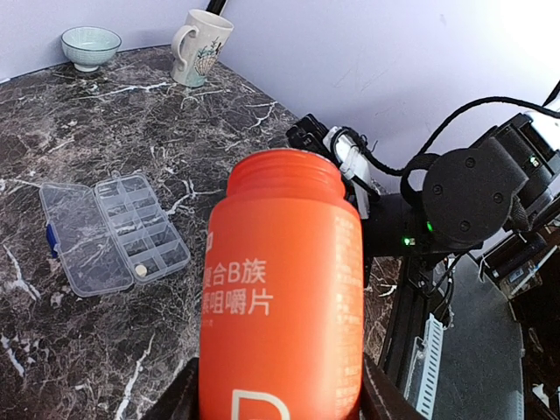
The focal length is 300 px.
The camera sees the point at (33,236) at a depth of 23.6 cm.
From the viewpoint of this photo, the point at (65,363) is 18.8 cm away.
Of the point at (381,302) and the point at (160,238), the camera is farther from the point at (381,302).
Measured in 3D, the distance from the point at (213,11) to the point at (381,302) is 80.5 cm.
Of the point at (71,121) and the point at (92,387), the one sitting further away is the point at (71,121).
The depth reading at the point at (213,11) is 69.1 cm.
